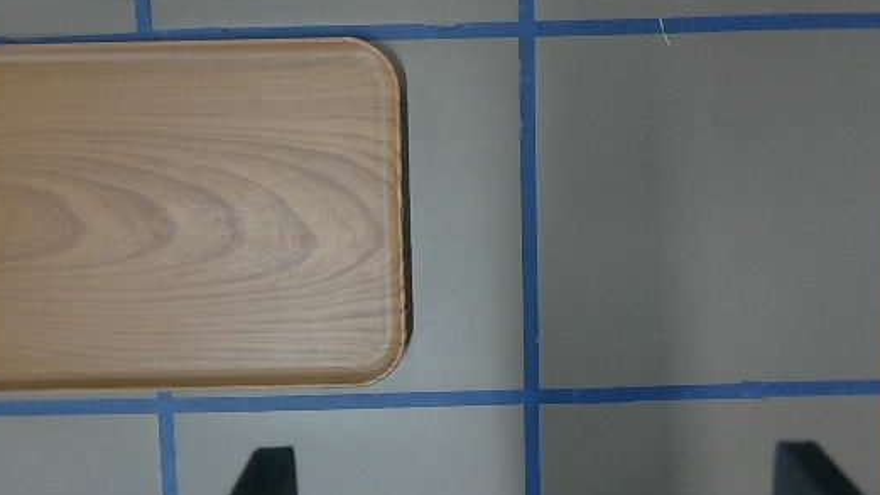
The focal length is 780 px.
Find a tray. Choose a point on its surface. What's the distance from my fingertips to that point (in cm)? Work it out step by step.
Where the fingertips would meet: pixel (529, 464), depth ≈ 16.0 cm
Tray: pixel (161, 213), depth ≈ 50.7 cm
Ahead = object depth - fingertip depth = 50.7 - 16.0 = 34.7 cm
Right of the fingertips ≈ -21.1 cm
Down from the fingertips ≈ -3.8 cm
Straight-line distance = sqrt(ahead^2 + right^2 + down^2) = sqrt(34.7^2 + (-21.1)^2 + (-3.8)^2) = 40.8 cm
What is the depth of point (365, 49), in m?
0.498
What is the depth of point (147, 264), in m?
0.510
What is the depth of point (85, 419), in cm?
51.9
